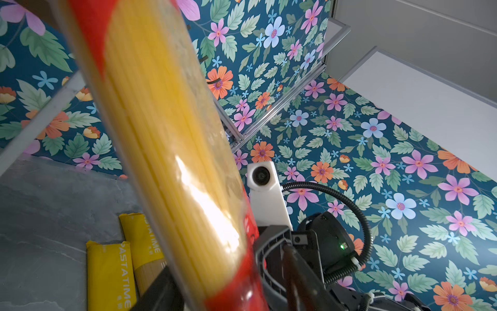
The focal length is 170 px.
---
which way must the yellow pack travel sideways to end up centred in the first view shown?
right
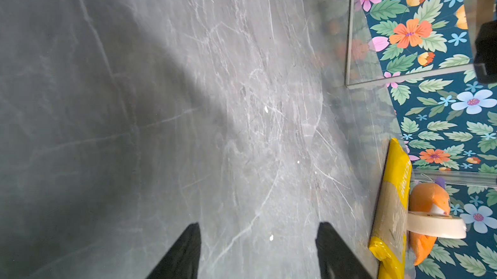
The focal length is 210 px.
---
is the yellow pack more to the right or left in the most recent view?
right
